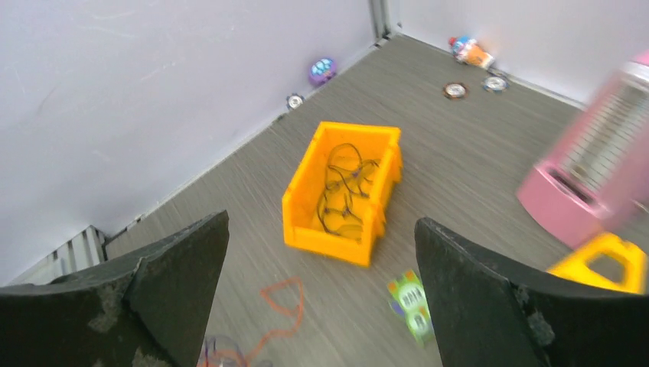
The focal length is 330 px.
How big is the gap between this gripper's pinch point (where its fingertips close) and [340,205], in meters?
0.340

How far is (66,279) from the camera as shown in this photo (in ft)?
0.251

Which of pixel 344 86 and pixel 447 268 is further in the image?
pixel 344 86

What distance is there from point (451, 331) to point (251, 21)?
23.77 inches

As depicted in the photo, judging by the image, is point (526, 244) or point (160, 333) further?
point (526, 244)

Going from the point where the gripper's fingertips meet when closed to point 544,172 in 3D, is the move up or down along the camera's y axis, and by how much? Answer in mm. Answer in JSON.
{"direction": "up", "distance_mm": 30}

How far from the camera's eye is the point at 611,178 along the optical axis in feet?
1.012

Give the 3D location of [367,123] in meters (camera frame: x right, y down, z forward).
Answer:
(0.071, -0.106, 0.573)

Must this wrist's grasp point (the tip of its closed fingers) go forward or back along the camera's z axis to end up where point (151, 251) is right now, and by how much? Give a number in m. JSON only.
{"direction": "back", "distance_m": 0.053}

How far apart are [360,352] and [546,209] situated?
10.54 inches

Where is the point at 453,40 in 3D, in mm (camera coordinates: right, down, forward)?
(225, -256, 582)

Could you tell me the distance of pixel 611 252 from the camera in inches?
13.76

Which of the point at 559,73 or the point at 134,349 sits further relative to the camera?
the point at 559,73

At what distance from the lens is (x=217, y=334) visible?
1.413 feet

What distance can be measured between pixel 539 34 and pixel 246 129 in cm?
54.1

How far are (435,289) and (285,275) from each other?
1.168 ft

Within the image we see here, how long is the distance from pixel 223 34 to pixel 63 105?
0.267 m

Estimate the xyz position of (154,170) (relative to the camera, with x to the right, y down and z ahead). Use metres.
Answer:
(-0.330, -0.028, 0.634)

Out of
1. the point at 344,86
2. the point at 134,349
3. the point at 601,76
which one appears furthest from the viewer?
the point at 344,86

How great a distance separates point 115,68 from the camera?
50.0 cm

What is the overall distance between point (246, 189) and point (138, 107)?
227 mm

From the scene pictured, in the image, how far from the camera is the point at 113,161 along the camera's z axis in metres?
0.579

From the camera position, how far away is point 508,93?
526 millimetres

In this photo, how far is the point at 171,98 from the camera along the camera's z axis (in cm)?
57.4

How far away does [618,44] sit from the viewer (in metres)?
0.409

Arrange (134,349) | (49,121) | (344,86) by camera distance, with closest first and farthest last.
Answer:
(134,349) < (49,121) < (344,86)

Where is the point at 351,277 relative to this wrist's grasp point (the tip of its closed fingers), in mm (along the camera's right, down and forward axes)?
(35, 103, 275)
